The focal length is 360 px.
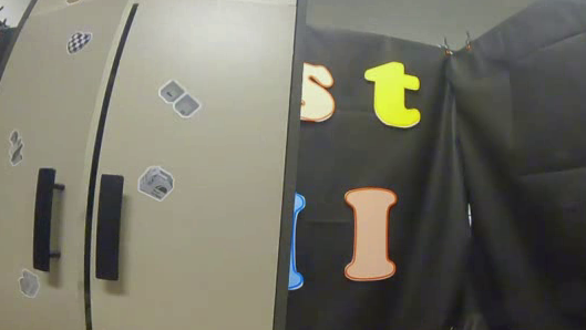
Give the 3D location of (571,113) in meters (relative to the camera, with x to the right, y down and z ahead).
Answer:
(0.630, -0.154, 0.617)

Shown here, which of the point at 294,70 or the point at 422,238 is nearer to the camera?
the point at 294,70

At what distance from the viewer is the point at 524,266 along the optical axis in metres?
0.717

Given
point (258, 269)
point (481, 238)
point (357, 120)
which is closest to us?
point (258, 269)

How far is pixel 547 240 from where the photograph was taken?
64.4 centimetres

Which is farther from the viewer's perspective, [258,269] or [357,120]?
[357,120]

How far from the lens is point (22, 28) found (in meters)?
0.462

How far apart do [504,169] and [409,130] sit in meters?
0.375

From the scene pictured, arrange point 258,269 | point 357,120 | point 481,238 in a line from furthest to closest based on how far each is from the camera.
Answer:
point 357,120, point 481,238, point 258,269

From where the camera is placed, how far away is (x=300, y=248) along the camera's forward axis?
3.247ft

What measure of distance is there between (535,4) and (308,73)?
78.9 centimetres

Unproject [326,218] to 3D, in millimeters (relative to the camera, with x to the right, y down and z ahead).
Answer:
(98, 177, 1025)

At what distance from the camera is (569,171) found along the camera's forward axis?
60.5 centimetres

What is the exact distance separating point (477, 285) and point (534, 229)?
1.050 ft

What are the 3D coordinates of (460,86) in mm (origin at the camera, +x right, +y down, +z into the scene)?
(588, -325, 1132)

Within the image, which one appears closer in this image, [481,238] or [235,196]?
[235,196]

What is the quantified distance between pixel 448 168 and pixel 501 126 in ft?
0.869

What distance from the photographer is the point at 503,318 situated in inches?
29.28

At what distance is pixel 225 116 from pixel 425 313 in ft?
3.067

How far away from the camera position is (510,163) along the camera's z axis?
82.6 centimetres

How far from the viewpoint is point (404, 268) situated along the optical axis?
1017 mm

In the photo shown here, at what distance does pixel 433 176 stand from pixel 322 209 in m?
0.395

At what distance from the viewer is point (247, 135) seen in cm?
44.4
